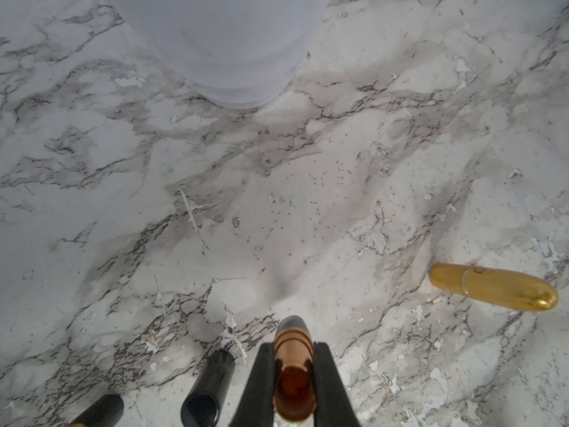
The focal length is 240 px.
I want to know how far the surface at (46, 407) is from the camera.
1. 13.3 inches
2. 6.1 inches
2.
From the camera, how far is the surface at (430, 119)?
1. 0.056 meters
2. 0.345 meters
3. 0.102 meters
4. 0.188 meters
4.
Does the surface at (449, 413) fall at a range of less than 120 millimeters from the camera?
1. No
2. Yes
1.
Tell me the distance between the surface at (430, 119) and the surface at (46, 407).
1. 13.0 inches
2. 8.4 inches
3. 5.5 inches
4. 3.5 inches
1.
